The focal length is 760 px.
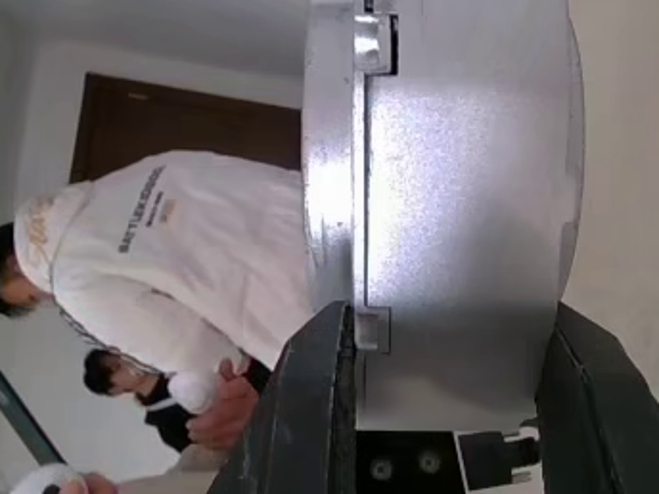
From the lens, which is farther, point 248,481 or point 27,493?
point 27,493

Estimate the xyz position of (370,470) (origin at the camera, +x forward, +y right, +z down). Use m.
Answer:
(0.220, 0.012, 0.064)

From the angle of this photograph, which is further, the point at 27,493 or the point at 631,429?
the point at 27,493

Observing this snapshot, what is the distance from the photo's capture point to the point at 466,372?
9.4cm

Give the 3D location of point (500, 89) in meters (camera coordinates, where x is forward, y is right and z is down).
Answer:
(0.086, 0.020, -0.018)

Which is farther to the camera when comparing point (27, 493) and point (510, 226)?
point (27, 493)

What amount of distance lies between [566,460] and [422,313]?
0.02 m

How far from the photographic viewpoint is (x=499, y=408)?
0.10 meters

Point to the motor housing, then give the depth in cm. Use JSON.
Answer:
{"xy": [491, 121], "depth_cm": 8.6}

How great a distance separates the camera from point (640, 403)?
0.08m

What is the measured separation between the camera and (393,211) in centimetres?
8.8

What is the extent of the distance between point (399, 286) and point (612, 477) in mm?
32

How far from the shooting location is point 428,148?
0.09m

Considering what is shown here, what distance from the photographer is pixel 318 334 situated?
0.09 metres

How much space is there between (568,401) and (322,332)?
0.03m

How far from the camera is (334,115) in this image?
9.7 cm

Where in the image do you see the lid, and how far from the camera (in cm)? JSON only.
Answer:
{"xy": [332, 138], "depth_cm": 9.7}

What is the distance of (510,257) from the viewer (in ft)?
0.29
